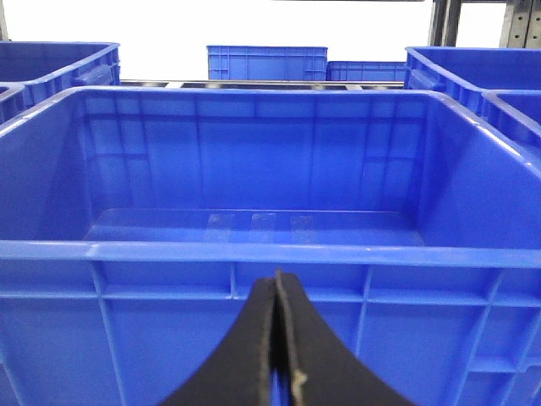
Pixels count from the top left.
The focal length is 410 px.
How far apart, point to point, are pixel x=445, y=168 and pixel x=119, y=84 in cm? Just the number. 57.5
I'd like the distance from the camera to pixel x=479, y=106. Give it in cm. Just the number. 47.3
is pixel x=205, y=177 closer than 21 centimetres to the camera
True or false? false
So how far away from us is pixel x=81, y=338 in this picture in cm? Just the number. 22.9
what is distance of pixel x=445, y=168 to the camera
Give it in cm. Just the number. 42.2
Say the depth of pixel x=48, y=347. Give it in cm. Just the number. 23.3
